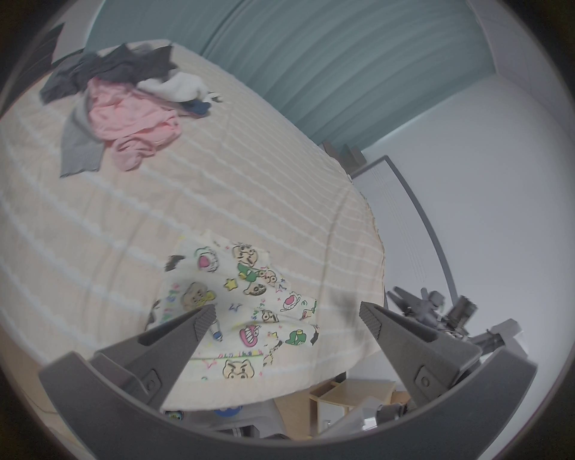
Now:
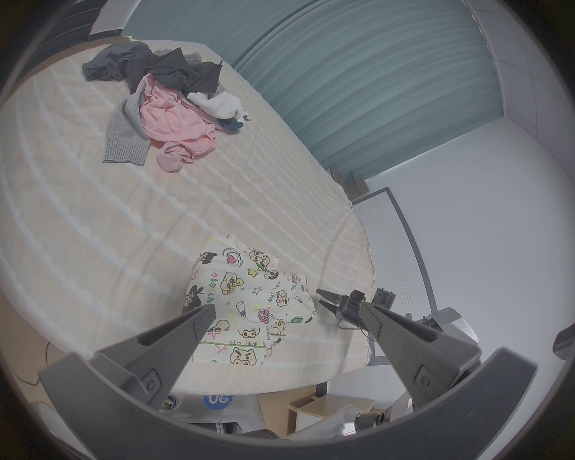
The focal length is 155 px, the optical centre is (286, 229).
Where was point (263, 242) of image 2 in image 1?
[250, 231]
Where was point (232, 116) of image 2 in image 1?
[194, 97]
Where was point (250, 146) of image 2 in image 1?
[224, 127]
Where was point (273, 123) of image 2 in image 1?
[251, 102]
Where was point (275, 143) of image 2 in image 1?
[254, 121]
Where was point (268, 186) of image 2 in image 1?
[249, 167]
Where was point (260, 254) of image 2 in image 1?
[246, 248]
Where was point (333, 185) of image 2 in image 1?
[327, 160]
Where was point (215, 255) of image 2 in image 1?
[182, 259]
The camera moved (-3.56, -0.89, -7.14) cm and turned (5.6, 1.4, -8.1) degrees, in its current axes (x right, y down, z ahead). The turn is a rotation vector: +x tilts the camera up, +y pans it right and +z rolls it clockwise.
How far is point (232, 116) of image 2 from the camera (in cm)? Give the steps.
In image 1: (194, 97)
Lens distortion: too large to triangulate
Depth: about 40.6 cm
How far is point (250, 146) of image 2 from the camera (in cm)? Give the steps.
In image 1: (224, 127)
Lens distortion: too large to triangulate
Depth: about 55.7 cm
